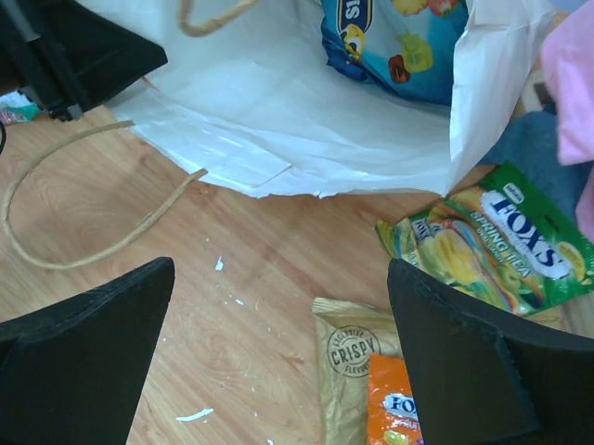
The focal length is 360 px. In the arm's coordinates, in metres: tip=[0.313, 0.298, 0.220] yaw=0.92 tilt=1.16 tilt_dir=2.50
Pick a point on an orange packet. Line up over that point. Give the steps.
Orange packet: at (393, 421)
Spot straight below the gripper: (290, 302)
Error right in the picture ≈ 0.079 m
Error up in the picture ≈ -0.092 m
Picture right, in the arm's axes = (cos(yaw), sin(yaw)) = (cos(0.92), sin(0.92)) = (0.606, 0.796)
Picture up, in the arm's axes = (-sin(yaw), cos(yaw)) = (-0.796, 0.606)
Move = error right * picture right + error up * picture up = 0.079 * (0.606, 0.796) + (-0.092) * (-0.796, 0.606) = (0.121, 0.007) m
New position = tip + move = (0.313, 0.298) + (0.121, 0.007) = (0.434, 0.305) m
Length of the move = sqrt(0.121^2 + 0.007^2) = 0.121 m
Lined up before moving (within 0.02 m)? 0.121 >= 0.02, so no
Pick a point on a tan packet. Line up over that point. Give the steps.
Tan packet: at (354, 331)
Spot straight below the gripper: (290, 302)
Error right in the picture ≈ 0.056 m
Error up in the picture ≈ -0.027 m
Picture right, in the arm's axes = (cos(yaw), sin(yaw)) = (cos(0.92), sin(0.92)) = (0.606, 0.796)
Picture up, in the arm's axes = (-sin(yaw), cos(yaw)) = (-0.796, 0.606)
Move = error right * picture right + error up * picture up = 0.056 * (0.606, 0.796) + (-0.027) * (-0.796, 0.606) = (0.055, 0.028) m
New position = tip + move = (0.313, 0.298) + (0.055, 0.028) = (0.368, 0.326) m
Length of the move = sqrt(0.055^2 + 0.028^2) = 0.062 m
Lined up before moving (within 0.02 m)? 0.062 >= 0.02, so no
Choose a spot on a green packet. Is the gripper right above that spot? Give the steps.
Green packet: at (494, 240)
Spot straight below the gripper: (290, 302)
Error right in the picture ≈ 0.183 m
Error up in the picture ≈ 0.052 m
Picture right, in the arm's axes = (cos(yaw), sin(yaw)) = (cos(0.92), sin(0.92)) = (0.606, 0.796)
Picture up, in the arm's axes = (-sin(yaw), cos(yaw)) = (-0.796, 0.606)
Move = error right * picture right + error up * picture up = 0.183 * (0.606, 0.796) + 0.052 * (-0.796, 0.606) = (0.070, 0.177) m
New position = tip + move = (0.313, 0.298) + (0.070, 0.177) = (0.383, 0.475) m
Length of the move = sqrt(0.070^2 + 0.177^2) = 0.190 m
Lined up (within 0.02 m)? 0.190 >= 0.02, so no
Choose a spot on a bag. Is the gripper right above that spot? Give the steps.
Bag: at (275, 106)
Spot straight below the gripper: (290, 302)
Error right in the picture ≈ -0.013 m
Error up in the picture ≈ 0.170 m
Picture right, in the arm's axes = (cos(yaw), sin(yaw)) = (cos(0.92), sin(0.92)) = (0.606, 0.796)
Picture up, in the arm's axes = (-sin(yaw), cos(yaw)) = (-0.796, 0.606)
Move = error right * picture right + error up * picture up = -0.013 * (0.606, 0.796) + 0.170 * (-0.796, 0.606) = (-0.143, 0.093) m
New position = tip + move = (0.313, 0.298) + (-0.143, 0.093) = (0.170, 0.391) m
Length of the move = sqrt((-0.143)^2 + 0.093^2) = 0.171 m
Lined up (within 0.02 m)? 0.171 >= 0.02, so no
